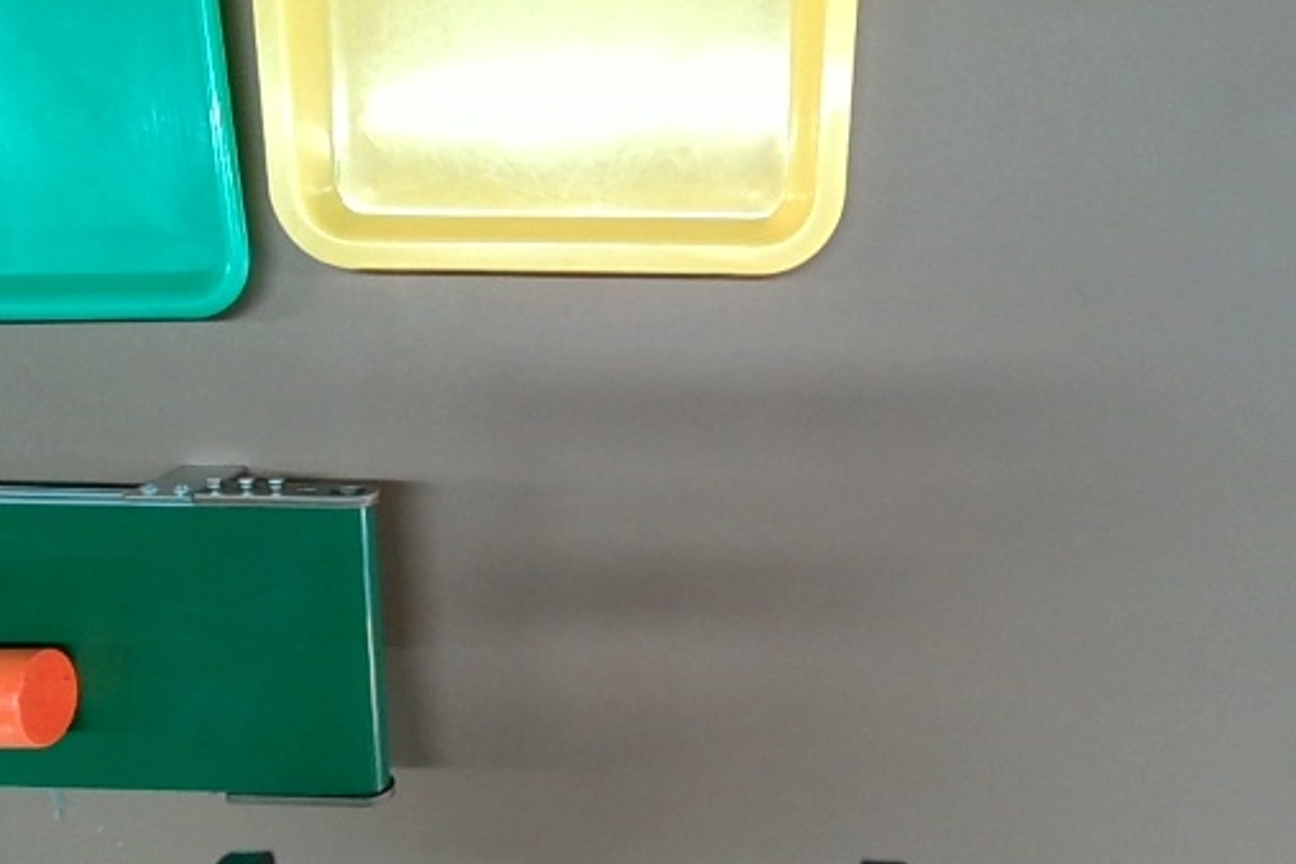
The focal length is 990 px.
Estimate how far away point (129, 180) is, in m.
0.47
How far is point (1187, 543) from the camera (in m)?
0.52
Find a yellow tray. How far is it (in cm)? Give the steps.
Location: (509, 85)
Edge pixels: (262, 89), (849, 89)
Span in the image = 849 - 262 = 587 px
Real span ~ 26.4 cm
Depth = focal length * real span / span in the image = 990 * 26.4 / 587 = 44.5 cm
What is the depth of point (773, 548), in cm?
52.5
